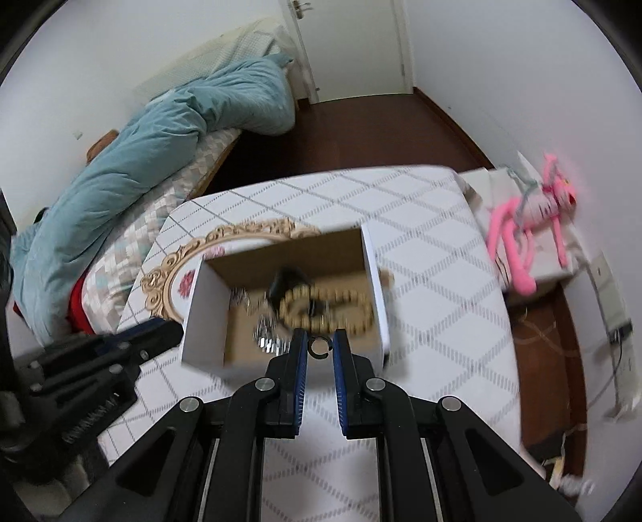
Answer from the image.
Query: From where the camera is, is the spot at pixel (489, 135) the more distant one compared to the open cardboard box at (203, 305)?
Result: Yep.
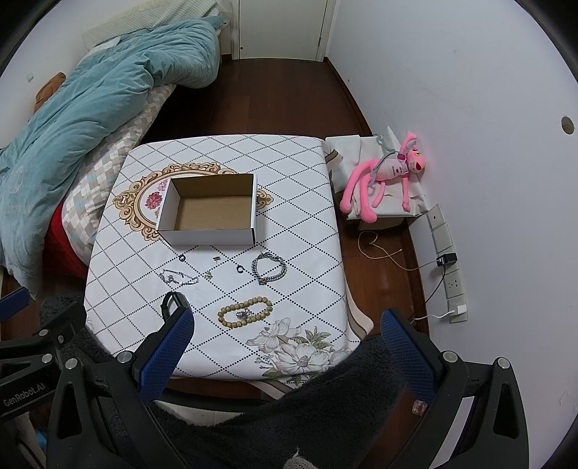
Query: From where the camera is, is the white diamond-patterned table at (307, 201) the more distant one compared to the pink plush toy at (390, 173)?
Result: Nope.
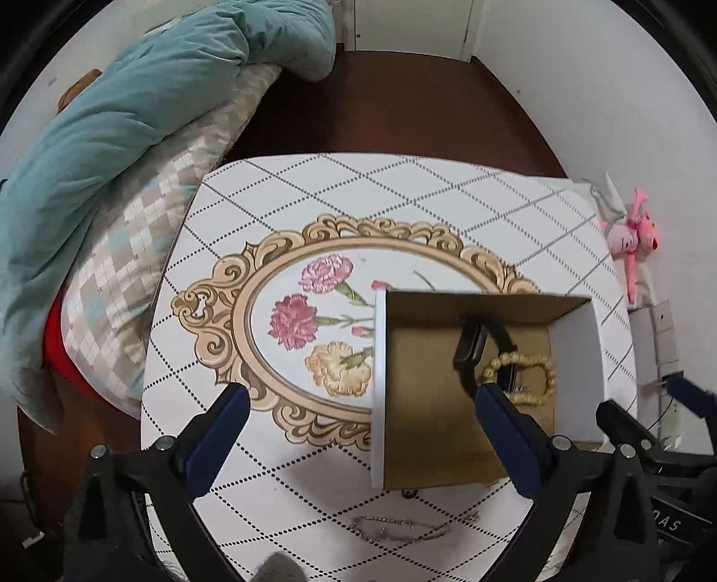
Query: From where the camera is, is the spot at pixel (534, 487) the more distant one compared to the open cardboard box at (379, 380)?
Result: Nope.
